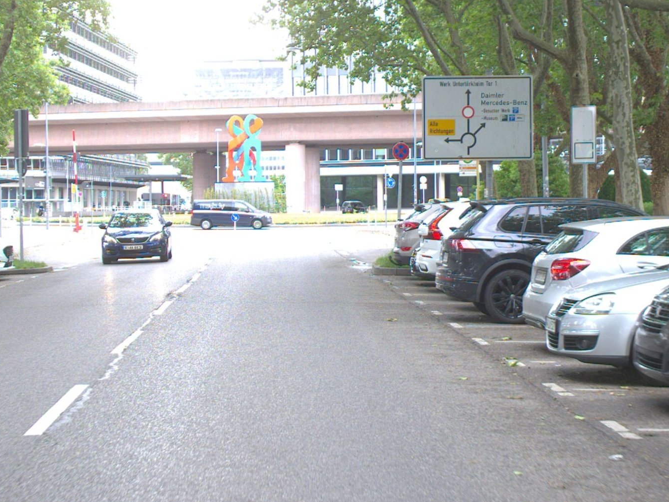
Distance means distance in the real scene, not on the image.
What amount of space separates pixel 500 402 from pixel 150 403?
2.72m

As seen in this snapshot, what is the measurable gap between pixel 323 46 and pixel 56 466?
4010 centimetres

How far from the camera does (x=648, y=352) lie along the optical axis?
520 inches

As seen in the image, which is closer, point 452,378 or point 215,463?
point 215,463

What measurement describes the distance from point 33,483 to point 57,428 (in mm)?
2335

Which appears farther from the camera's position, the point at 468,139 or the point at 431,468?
the point at 468,139

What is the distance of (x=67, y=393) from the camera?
45.1ft

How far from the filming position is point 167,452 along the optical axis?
10.6 meters

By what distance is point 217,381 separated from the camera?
1479 centimetres

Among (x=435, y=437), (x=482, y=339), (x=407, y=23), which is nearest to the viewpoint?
(x=435, y=437)

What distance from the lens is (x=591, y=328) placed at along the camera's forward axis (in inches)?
568

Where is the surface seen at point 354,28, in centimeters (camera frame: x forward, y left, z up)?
(5471, -63, 709)

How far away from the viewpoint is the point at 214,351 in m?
17.7

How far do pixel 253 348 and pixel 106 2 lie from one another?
125 feet

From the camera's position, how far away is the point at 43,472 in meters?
9.71

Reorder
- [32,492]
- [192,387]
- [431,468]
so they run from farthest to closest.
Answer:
[192,387]
[431,468]
[32,492]

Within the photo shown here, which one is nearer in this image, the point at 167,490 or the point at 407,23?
the point at 167,490

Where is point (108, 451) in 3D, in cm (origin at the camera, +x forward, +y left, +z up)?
(1067, 142, -125)

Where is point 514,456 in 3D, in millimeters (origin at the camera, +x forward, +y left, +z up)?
(10538, -1105, -1259)

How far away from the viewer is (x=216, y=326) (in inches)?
843

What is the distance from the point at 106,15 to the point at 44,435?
155 feet

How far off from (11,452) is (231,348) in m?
7.77

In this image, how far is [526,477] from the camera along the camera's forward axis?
31.8ft
